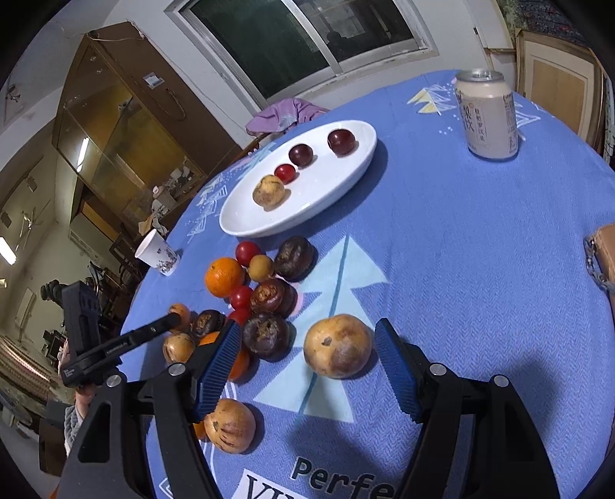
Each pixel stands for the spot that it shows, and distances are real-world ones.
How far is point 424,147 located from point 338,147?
0.12m

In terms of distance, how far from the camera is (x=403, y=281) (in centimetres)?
16.5

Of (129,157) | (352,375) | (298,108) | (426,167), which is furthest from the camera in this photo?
(129,157)

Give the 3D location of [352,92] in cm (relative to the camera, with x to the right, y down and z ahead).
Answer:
(24.1, -94.5, 106.0)

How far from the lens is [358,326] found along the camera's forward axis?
0.14 m

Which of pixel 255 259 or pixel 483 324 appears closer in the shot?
pixel 483 324

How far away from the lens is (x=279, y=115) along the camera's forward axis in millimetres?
987

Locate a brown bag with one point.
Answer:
(604, 253)

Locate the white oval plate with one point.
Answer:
(269, 225)

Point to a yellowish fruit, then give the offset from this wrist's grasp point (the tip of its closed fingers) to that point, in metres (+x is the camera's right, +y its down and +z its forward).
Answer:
(269,196), offset (-0.053, -0.123, 0.173)

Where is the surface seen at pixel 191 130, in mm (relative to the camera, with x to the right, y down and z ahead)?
(-676, -758, 1087)

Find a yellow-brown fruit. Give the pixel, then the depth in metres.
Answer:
(338, 346), 0.129 metres

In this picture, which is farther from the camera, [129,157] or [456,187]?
[129,157]

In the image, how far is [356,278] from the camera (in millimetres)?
190

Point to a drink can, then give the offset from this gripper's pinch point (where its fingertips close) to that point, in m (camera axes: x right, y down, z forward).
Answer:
[486, 115], offset (0.162, -0.171, 0.010)

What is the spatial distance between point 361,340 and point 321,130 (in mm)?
365

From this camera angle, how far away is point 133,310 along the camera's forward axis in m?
0.43

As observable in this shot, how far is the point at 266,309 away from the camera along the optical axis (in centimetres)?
19.9

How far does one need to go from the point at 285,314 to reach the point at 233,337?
10.3 cm

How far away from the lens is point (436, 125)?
0.26m

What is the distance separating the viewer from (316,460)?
11.4cm

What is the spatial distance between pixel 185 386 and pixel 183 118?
1.47m
